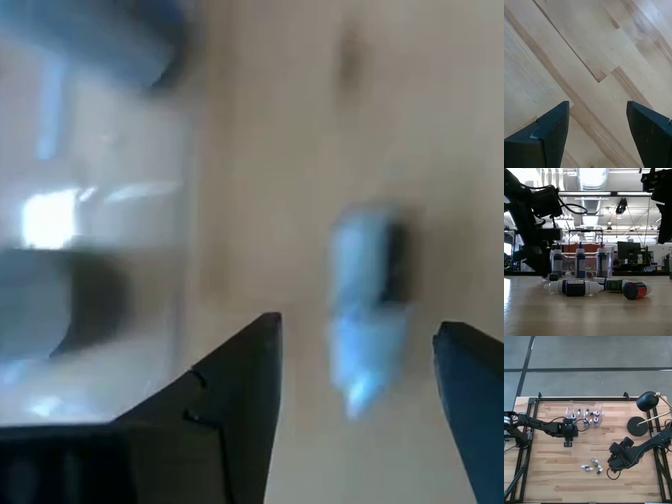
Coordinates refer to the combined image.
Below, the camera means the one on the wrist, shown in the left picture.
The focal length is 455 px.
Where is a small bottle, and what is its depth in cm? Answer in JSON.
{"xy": [363, 303], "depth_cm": 11.7}
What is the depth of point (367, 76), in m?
0.122
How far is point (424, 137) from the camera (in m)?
0.117
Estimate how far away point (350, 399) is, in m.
0.123
